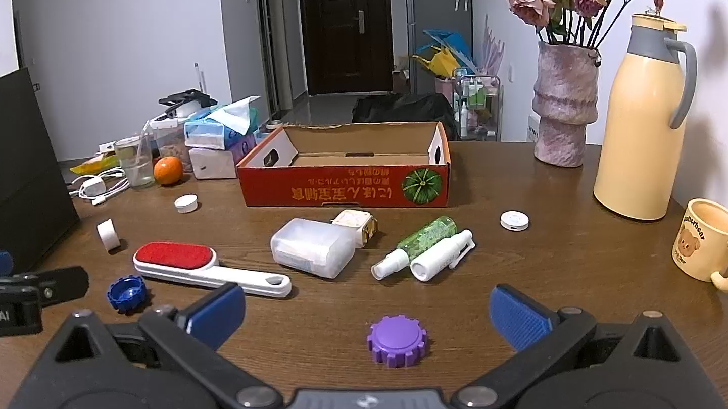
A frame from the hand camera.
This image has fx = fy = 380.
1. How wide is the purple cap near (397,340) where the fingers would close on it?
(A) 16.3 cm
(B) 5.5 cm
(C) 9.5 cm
B
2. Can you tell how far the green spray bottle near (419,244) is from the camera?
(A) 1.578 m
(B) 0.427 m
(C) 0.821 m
B
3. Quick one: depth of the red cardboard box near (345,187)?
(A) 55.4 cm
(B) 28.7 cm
A
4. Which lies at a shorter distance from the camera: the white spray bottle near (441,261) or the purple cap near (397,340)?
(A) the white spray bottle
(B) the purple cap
B
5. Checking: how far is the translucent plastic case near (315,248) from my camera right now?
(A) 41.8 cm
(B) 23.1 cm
A
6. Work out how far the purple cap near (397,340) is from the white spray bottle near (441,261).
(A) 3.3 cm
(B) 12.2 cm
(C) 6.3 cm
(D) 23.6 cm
B
